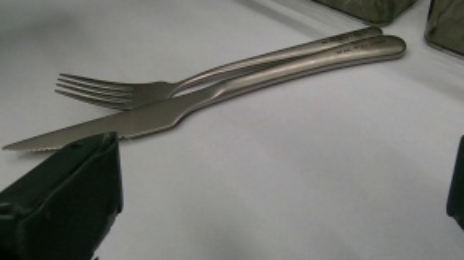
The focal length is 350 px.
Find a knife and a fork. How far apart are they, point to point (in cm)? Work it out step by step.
Knife: at (154, 117), depth ≈ 19.1 cm
Fork: at (122, 97), depth ≈ 20.8 cm
Difference in the image plane ≈ 2.7 cm
Depth difference = 20.8 - 19.1 = 1.7 cm
Straight-line distance = sqrt(difference in the image plane^2 + depth difference^2) = sqrt(2.7^2 + 1.7^2) = 3.2 cm
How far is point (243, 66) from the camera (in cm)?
20.7
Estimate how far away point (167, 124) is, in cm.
18.6
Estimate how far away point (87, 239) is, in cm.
7.2
